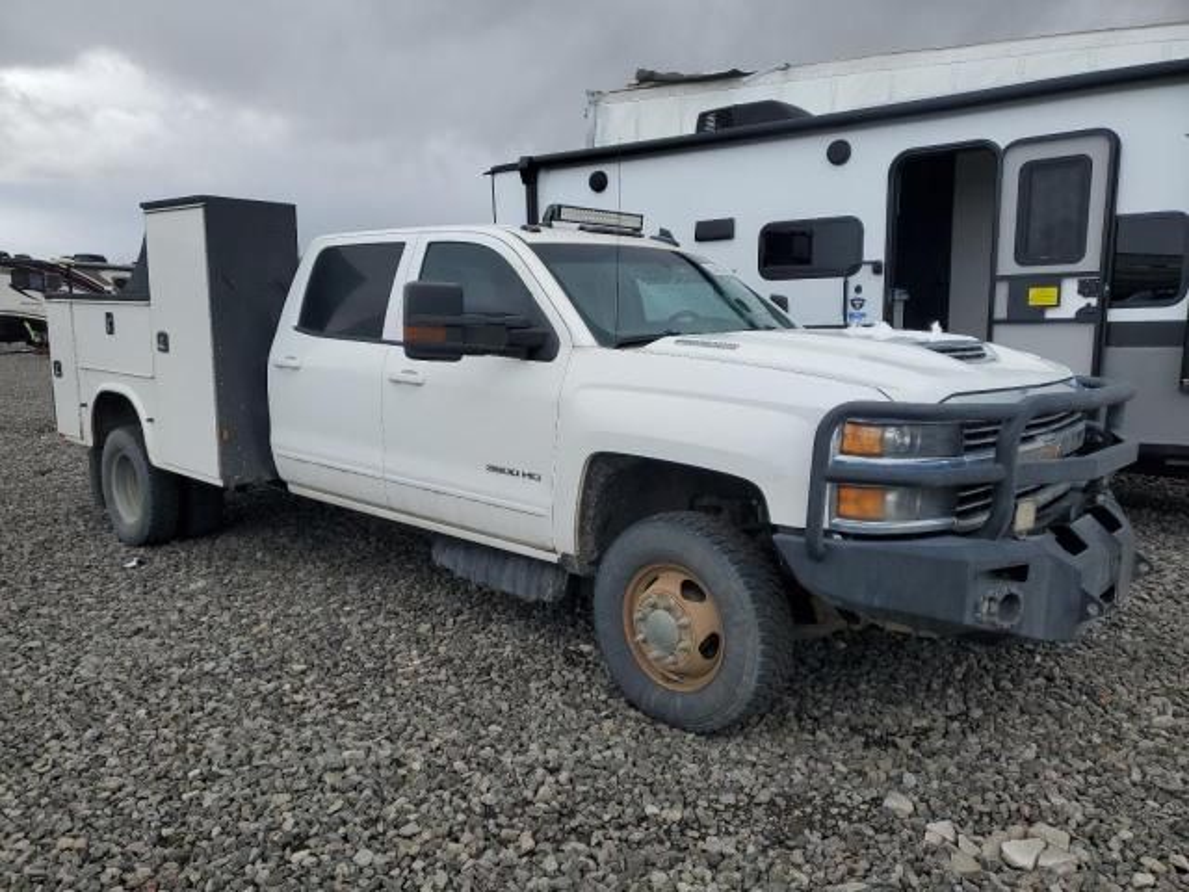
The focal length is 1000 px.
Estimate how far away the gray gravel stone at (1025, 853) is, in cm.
289.8
